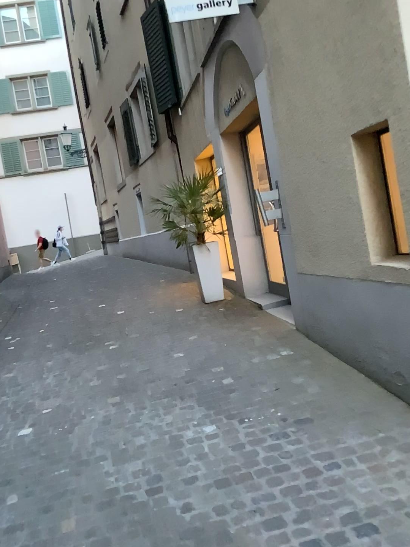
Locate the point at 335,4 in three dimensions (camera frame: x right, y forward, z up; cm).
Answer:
(72, 328, 149)

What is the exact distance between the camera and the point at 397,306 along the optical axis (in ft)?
10.7

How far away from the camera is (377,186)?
11.1ft

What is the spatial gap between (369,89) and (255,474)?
1.98m

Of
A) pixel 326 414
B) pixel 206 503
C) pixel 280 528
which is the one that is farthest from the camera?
pixel 326 414

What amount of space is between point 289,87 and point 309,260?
4.23 ft

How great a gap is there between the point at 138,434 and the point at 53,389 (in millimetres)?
1381

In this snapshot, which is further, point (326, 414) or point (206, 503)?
point (326, 414)

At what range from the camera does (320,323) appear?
4.55 m

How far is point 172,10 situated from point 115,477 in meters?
3.54

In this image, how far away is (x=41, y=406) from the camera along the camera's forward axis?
168 inches

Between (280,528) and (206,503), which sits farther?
(206,503)

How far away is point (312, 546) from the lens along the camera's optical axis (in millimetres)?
2231

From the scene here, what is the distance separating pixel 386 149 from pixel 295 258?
1.81 m

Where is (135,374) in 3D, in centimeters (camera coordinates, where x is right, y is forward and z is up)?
(-52, 462, -75)

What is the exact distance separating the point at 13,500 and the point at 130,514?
2.20 feet

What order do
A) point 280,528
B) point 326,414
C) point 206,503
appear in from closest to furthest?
point 280,528 < point 206,503 < point 326,414

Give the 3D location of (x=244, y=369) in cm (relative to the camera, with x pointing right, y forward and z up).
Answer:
(28, 434, -67)

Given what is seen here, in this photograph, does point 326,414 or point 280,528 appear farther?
point 326,414

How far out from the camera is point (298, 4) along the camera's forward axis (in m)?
3.79

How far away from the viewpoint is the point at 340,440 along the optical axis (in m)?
3.00

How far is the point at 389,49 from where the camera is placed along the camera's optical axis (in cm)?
277

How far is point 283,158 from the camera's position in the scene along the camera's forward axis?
4.63m
